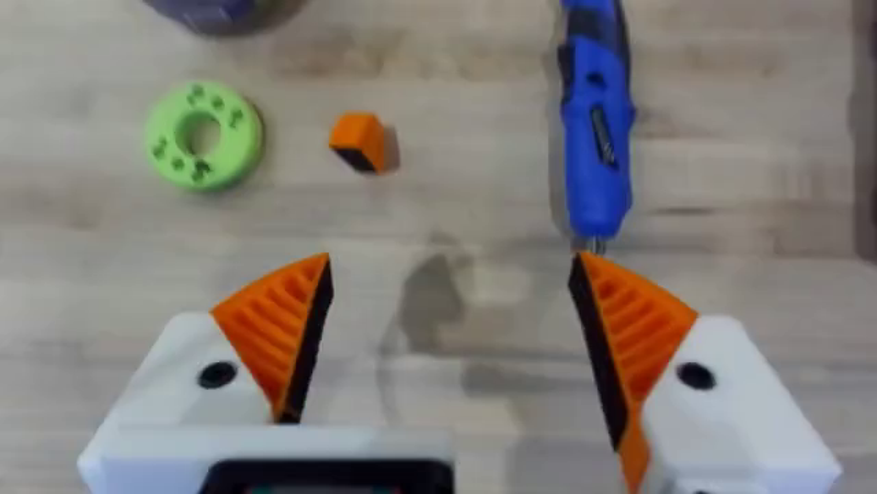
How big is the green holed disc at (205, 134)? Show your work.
Actual size ≈ 8.7 cm
Opposite edges: (164, 177), (243, 97)
Size in the image = √((243 − 164)² + (177 − 97)²) = 112 px
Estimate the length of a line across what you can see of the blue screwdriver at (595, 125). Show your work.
Actual size ≈ 5.1 cm
Opposite edges: (564, 127), (633, 124)
Size in the image = √((633 − 564)² + (127 − 124)²) = 69 px
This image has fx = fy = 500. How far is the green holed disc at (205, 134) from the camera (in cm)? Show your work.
Depth = focal length × actual size / size in the image = 500 × 8.7 / 112 = 38.8 cm
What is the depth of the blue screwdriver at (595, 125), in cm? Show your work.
Depth = focal length × actual size / size in the image = 500 × 5.1 / 69 = 37.0 cm
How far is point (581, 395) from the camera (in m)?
0.383
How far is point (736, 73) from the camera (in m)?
0.400
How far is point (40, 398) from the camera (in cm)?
40.2
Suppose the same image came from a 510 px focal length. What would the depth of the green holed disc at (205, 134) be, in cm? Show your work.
Depth = focal length × actual size / size in the image = 510 × 8.7 / 112 = 39.6 cm
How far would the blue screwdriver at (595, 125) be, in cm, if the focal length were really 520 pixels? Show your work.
Depth = focal length × actual size / size in the image = 520 × 5.1 / 69 = 38.4 cm
